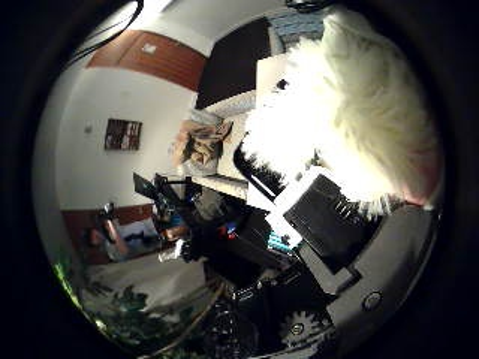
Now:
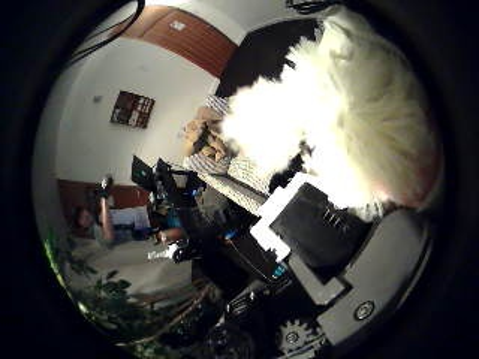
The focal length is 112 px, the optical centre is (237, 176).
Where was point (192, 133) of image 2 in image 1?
[180, 144]
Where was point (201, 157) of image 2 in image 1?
[191, 163]
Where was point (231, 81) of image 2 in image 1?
[207, 93]
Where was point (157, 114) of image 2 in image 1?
[146, 135]
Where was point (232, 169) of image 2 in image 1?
[221, 168]
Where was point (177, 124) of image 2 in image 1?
[165, 140]
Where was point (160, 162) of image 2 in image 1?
[157, 176]
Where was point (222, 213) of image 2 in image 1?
[219, 208]
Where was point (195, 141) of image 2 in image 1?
[183, 150]
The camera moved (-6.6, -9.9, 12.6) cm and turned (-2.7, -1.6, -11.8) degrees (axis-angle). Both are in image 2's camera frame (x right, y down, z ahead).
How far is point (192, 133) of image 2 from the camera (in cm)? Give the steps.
Same point in image 1: (180, 144)
Lens distortion: too large to triangulate
Estimated depth: about 71.6 cm
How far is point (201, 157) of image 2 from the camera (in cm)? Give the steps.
Same point in image 1: (191, 163)
Lens distortion: small
Corrected for the turn = (191, 163) rotated by (2.7, 1.6, 11.8) degrees = (198, 149)
Disparity in y = 149 - 157 = -8 px, too small to triangulate
Estimated depth: about 85.2 cm
